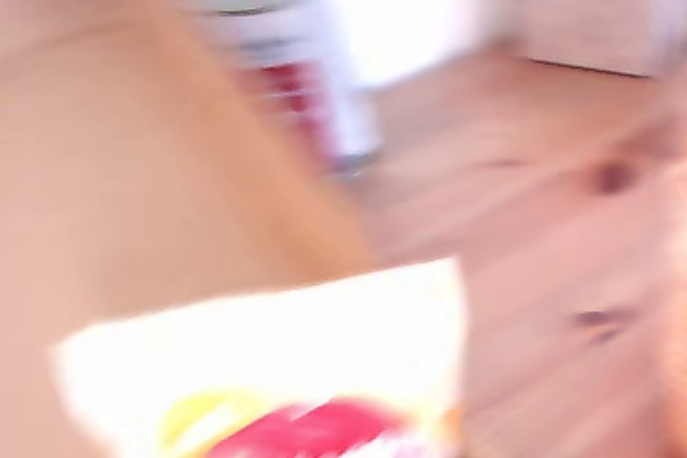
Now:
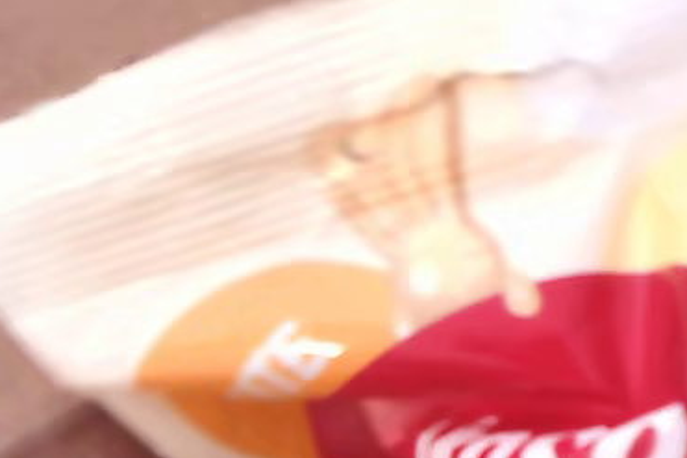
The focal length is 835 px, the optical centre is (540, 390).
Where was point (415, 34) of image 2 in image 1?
[280, 379]
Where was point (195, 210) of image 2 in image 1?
[203, 435]
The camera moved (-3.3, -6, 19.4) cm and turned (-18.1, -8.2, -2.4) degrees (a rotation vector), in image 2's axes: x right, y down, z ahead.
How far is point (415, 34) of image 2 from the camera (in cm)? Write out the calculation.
Match in image 1: (280, 379)
Lens distortion: small
With the camera's turn undone = (280, 379) rotated by (18.1, 8.2, 2.4) degrees = (403, 101)
Disparity in y = 101 − 34 = 67 px
Pixels from centre = 101 − 390 = -289 px
Depth = (focal length × move down − pixels from centre × move ahead) ÷ disparity = (835 × (-6) − (-289) × 19.4) ÷ 67 = (-5010 − (-5606.6)) ÷ 67 = 596.6 ÷ 67 = 8.9 cm
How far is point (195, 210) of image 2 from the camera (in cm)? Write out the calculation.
Match in image 1: (203, 435)
Lens distortion: small
With the camera's turn undone = (203, 435) rotated by (18.1, 8.2, 2.4) degrees = (331, 158)
Disparity in x = 331 − 195 = 136 px
Pixels from centre = 331 − 540 = -209 px
Depth = (focal length × move right − pixels from centre × move ahead) ÷ disparity = (835 × (-3.3) − (-209) × 19.4) ÷ 136 = (-2755.5 − (-4054.6)) ÷ 136 = 1299.1 ÷ 136 = 9.6 cm
